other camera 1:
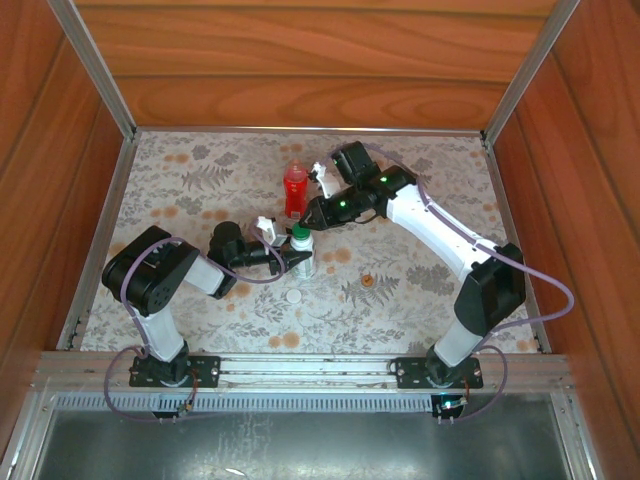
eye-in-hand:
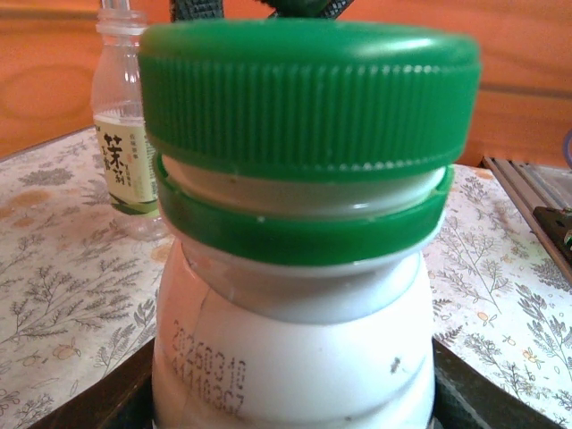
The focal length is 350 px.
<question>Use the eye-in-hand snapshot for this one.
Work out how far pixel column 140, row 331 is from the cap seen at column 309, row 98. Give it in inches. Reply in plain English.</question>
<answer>Going straight from pixel column 140, row 331 to the cap seen at column 309, row 98 covers 9.9 in.</answer>
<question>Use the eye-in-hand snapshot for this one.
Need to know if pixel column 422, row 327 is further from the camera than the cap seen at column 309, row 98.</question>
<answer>Yes</answer>
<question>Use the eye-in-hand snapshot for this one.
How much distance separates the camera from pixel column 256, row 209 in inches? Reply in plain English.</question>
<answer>Pixel column 256, row 209 sits 2.0 in from the camera.</answer>
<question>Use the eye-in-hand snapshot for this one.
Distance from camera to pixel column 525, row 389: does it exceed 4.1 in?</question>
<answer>Yes</answer>
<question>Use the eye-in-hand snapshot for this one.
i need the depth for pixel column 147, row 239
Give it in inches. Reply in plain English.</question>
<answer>From the lens, pixel column 147, row 239 is about 13.6 in away.</answer>
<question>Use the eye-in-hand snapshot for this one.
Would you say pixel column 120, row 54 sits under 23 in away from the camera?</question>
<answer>Yes</answer>
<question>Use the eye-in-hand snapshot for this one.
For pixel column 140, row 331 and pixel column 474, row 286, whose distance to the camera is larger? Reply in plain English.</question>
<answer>In terms of distance to the camera, between pixel column 140, row 331 and pixel column 474, row 286 the larger belongs to pixel column 474, row 286.</answer>
